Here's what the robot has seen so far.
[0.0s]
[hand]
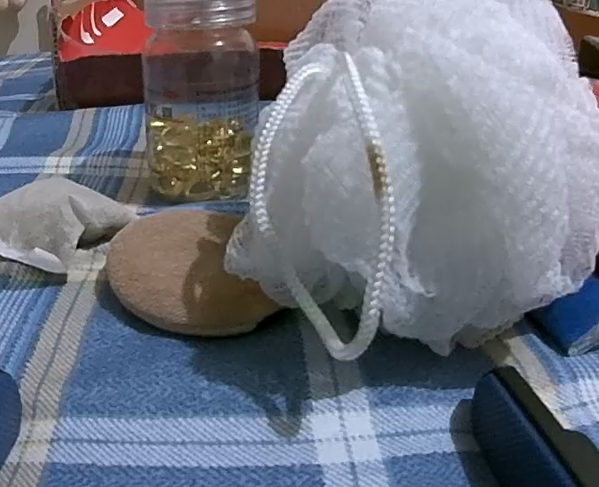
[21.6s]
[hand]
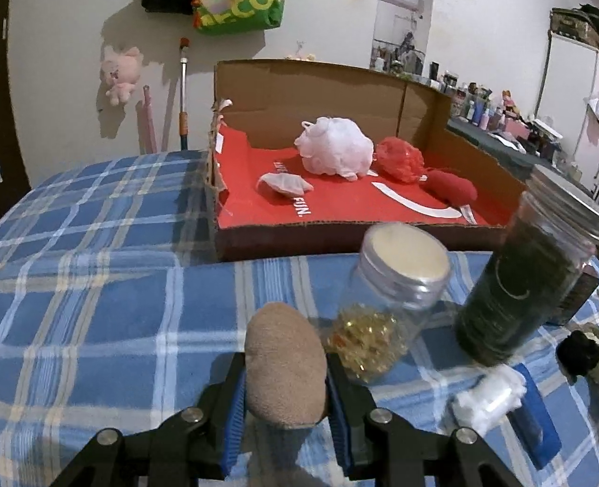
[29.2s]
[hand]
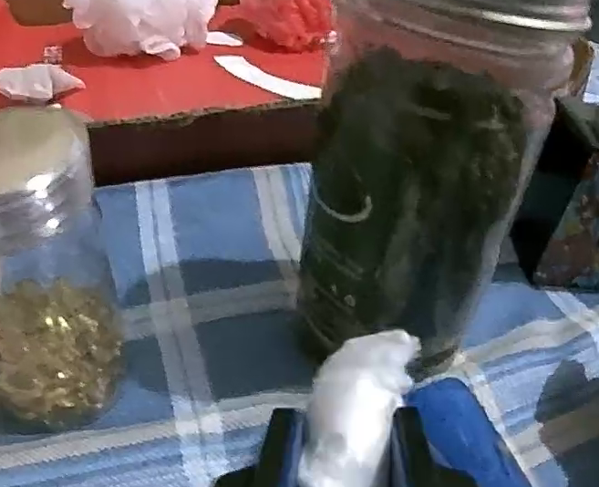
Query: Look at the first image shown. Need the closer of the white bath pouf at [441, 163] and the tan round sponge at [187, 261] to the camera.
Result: the white bath pouf
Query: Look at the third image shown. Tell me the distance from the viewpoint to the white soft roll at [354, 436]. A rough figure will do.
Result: 106 mm
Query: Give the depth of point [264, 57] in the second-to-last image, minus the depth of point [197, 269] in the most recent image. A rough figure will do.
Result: 870 mm
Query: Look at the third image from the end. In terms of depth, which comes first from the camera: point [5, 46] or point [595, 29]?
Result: point [595, 29]
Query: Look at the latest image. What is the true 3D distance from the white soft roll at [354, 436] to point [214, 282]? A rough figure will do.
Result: 98 mm
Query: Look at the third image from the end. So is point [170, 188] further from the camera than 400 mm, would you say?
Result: nope
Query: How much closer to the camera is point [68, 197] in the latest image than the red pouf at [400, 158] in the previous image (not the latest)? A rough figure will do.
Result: 249 mm
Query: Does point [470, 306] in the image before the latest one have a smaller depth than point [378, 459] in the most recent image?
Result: nope
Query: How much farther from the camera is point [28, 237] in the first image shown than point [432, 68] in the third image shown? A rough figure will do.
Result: 42 mm
